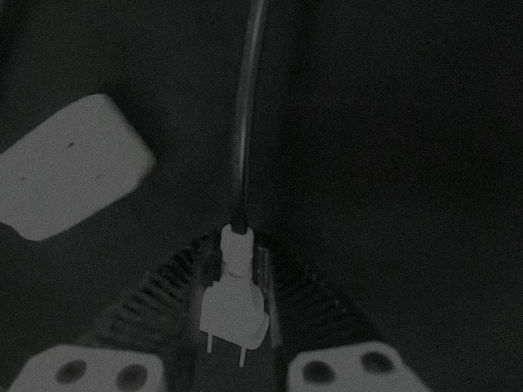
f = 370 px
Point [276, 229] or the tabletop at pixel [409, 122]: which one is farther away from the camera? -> point [276, 229]
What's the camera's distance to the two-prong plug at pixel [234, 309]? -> approx. 0.128 metres
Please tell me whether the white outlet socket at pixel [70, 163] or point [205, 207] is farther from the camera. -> point [205, 207]
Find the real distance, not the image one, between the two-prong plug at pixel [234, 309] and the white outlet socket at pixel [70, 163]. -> approx. 0.072 metres
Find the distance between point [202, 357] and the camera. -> approx. 0.182 metres
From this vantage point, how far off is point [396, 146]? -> approx. 0.127 metres
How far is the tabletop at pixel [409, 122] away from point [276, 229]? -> approx. 0.061 metres
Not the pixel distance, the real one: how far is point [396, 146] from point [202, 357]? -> approx. 0.134 metres
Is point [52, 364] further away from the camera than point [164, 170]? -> no
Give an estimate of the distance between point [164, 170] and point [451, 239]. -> approx. 0.113 metres
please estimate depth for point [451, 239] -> approx. 0.144 metres
